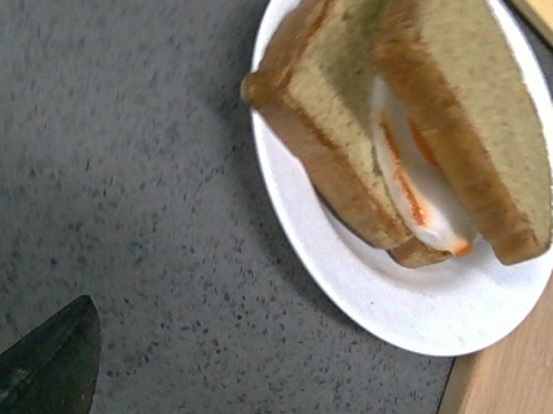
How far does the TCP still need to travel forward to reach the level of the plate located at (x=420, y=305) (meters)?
0.137 m
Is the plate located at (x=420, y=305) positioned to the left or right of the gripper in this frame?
right
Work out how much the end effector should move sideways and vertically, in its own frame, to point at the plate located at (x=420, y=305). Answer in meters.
right 0.045 m, down 0.105 m
